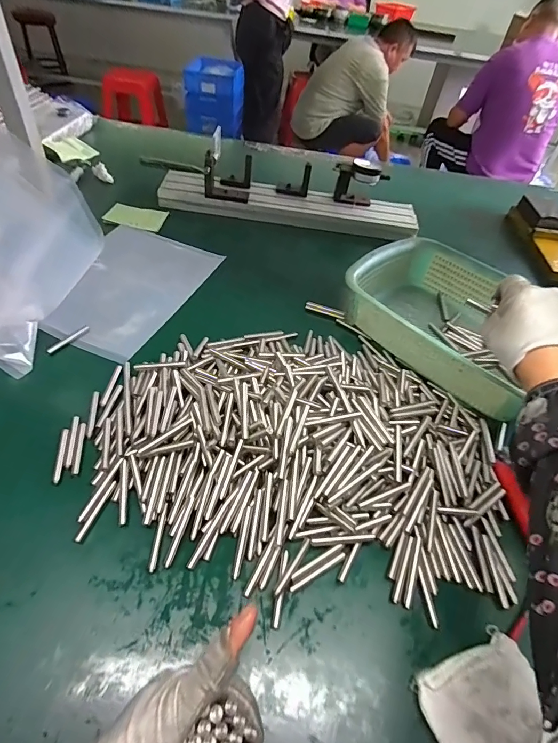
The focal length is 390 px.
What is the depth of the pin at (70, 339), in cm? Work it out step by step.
Opposite edges: (47, 353), (89, 327)
Real size ~ 6.1 cm
Size in the image = sqrt((89 - 47)**2 + (353 - 327)**2) = 49 px
Depth = focal length * real size / size in the image = 390 * 6.1 / 49 = 48.6 cm
